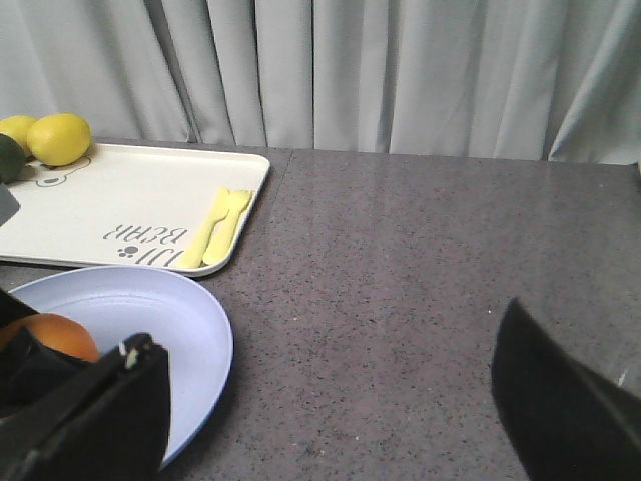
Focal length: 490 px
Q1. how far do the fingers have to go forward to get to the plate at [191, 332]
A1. ~251mm

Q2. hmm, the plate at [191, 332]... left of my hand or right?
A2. Left

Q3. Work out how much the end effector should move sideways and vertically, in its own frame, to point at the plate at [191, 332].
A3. 108mm left, then 151mm down

